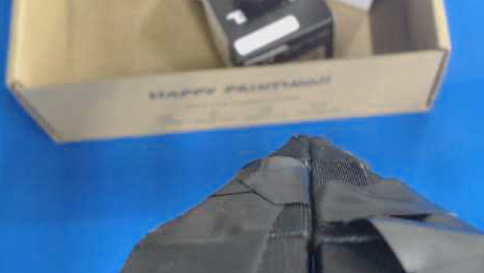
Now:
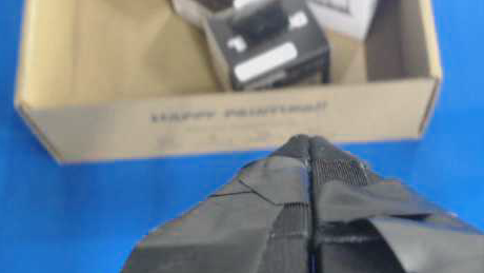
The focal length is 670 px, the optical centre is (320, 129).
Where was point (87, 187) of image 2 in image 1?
[86, 167]
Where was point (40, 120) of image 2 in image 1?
[34, 99]
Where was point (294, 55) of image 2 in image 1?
[295, 28]
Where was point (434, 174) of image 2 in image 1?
[442, 148]
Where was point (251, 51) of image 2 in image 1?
[251, 24]
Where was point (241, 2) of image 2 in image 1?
out of view
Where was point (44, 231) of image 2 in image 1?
[43, 213]
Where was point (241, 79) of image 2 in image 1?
[241, 54]
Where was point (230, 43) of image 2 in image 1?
[230, 17]
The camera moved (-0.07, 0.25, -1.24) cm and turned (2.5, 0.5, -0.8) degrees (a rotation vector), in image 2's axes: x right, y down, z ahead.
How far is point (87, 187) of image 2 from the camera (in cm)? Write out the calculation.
Same point in image 1: (86, 167)
Lens distortion: small
Corrected for the turn = (86, 167) rotated by (-2.5, -0.5, 0.8) degrees = (78, 193)
Shift in x = 78 - 87 = -9 px, too small to triangulate
Depth by eye ~ 39.0 cm
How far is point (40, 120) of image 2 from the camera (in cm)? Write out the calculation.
Same point in image 1: (34, 99)
Lens distortion: small
Corrected for the turn = (34, 99) rotated by (-2.5, -0.5, 0.8) degrees = (28, 124)
Shift in x = 28 - 40 = -12 px
Pixels from centre = 28 - 320 = -292 px
Depth = (focal length * move right - pixels from centre * move ahead) / shift = (670 * (-0.07) - (-292) * (-1.24)) / (-12) = (-46.9 - 362.08) / (-12) = -408.98 / (-12) = 34.1 cm
